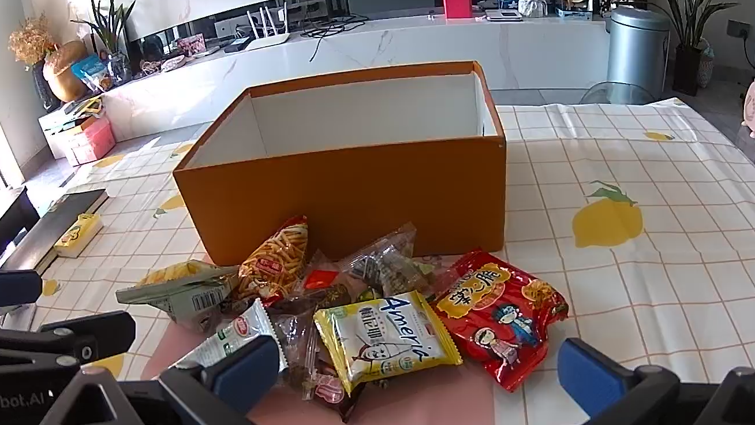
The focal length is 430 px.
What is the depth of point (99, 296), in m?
0.389
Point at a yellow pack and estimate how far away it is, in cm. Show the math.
Location: (383, 339)
Opposite edges: (329, 353), (441, 323)
Span in the image = sqrt((441 - 329)**2 + (353 - 323)**2) = 116 px
Physical span ~ 8.2 cm
Depth = focal length * physical span / span in the image = 430 * 8.2 / 116 = 30.4 cm
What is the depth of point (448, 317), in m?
0.317
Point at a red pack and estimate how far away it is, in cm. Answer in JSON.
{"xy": [499, 316], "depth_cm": 30.5}
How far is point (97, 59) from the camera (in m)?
1.711
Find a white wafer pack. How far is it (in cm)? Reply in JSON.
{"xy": [224, 339], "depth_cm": 29.2}
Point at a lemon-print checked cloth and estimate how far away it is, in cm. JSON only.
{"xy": [658, 218], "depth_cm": 40.8}
